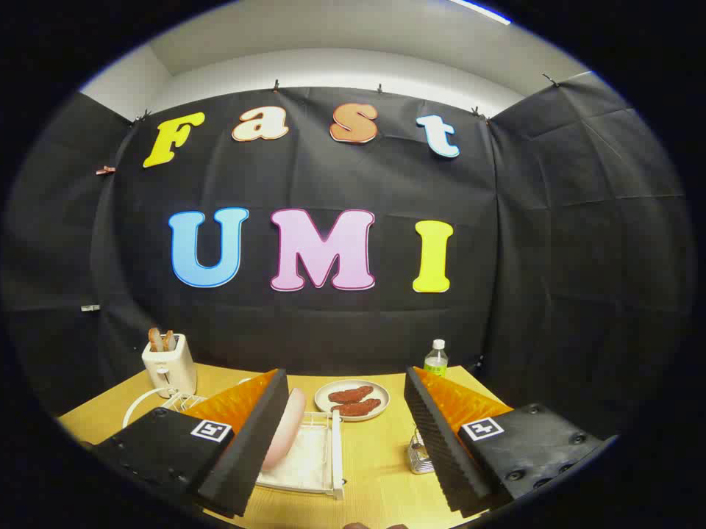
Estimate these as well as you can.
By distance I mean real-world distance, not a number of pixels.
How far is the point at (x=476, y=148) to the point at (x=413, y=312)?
92.8 cm
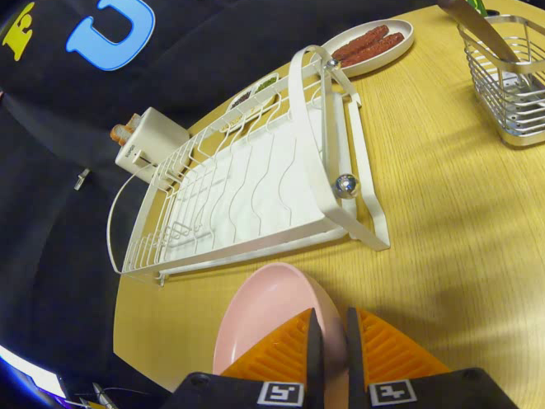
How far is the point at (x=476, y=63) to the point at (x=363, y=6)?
52.3 cm
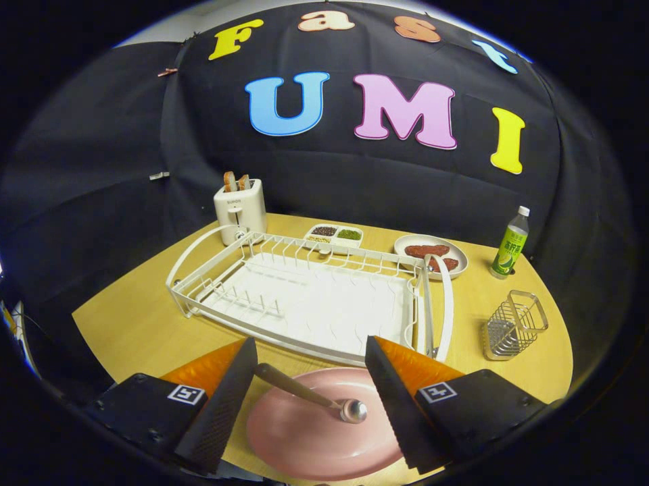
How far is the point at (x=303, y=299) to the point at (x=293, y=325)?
6.7 cm
